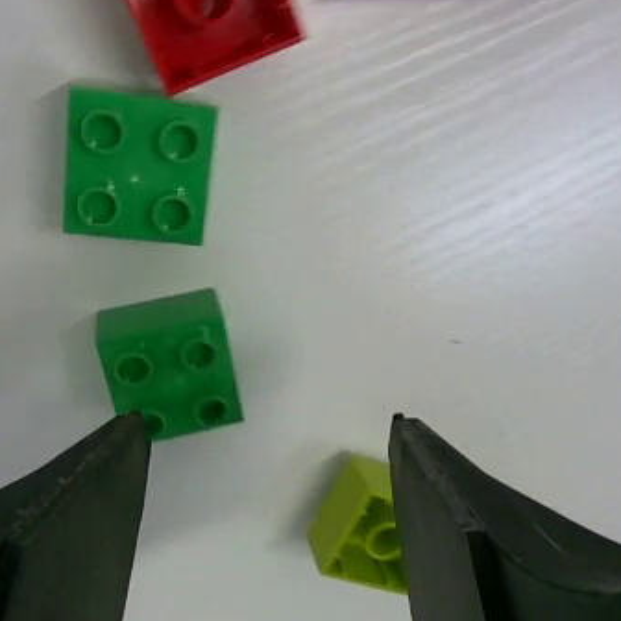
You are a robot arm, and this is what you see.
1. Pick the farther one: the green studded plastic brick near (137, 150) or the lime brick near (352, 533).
The lime brick.
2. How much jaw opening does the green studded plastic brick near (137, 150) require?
Approximately 3.1 cm.
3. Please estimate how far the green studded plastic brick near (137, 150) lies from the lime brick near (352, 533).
Approximately 12.2 cm.
